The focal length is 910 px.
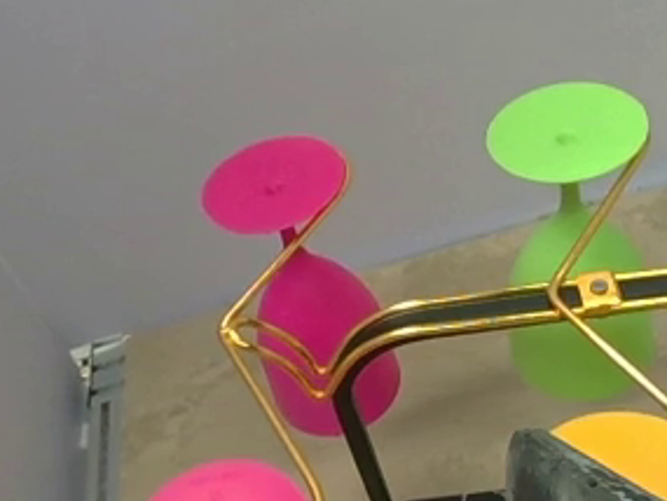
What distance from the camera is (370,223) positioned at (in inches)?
32.49

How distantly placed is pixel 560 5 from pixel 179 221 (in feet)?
1.173

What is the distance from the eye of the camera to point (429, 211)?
82.6 cm

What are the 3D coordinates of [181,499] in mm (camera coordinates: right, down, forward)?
(-59, 97, 347)

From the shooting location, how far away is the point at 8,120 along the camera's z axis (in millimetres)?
712

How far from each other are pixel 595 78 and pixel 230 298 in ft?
1.237

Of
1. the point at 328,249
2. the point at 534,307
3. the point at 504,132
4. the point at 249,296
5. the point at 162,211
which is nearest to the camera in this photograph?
the point at 534,307

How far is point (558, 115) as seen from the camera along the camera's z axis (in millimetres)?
462

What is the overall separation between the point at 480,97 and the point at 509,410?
25.5cm

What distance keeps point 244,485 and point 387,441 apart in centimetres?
36.9

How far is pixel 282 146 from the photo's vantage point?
19.22 inches

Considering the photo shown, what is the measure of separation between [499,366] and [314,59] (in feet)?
0.920

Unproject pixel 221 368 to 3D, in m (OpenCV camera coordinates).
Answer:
(-0.100, 0.105, 0.799)

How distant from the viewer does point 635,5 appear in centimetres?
72.5

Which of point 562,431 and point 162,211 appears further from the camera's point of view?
point 162,211

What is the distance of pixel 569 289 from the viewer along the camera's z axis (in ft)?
1.297

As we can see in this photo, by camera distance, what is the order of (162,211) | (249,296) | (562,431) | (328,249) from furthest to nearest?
(328,249)
(162,211)
(249,296)
(562,431)

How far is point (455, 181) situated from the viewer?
809mm

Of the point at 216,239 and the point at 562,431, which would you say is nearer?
the point at 562,431

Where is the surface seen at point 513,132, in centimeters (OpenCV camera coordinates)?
(8.9, -5.8, 46.0)

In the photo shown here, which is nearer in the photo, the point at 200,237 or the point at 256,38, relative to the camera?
the point at 256,38

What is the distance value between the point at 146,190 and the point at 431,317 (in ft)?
1.406

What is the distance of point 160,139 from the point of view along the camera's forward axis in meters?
0.742
